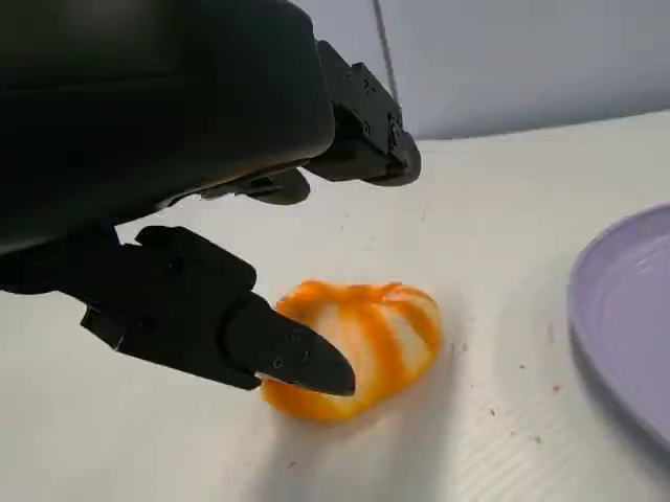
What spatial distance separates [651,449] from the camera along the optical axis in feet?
0.554

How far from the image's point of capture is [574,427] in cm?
18.4

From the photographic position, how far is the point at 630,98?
0.426 metres

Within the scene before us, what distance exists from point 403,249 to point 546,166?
0.168 meters

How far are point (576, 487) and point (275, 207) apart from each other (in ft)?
1.246

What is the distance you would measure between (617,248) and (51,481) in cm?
36.0

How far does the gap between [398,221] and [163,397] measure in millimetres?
233

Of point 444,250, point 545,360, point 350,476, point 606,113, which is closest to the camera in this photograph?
point 350,476

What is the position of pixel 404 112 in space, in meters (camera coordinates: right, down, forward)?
(0.078, -0.172, 0.503)

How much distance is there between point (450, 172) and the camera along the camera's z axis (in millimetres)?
423

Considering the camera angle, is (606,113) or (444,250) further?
(606,113)

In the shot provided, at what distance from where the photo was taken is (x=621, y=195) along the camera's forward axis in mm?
316

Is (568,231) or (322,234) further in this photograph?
(322,234)

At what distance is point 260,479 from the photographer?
0.204 m

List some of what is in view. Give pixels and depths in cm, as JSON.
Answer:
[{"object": "orange-and-white striped bread", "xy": [377, 335], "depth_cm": 20.9}, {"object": "lavender plate", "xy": [628, 315], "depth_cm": 21.7}]

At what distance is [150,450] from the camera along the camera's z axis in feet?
0.777

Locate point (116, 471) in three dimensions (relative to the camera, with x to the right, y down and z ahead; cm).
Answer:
(-12.7, 12.5, 23.1)

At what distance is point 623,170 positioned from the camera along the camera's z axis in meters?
0.342
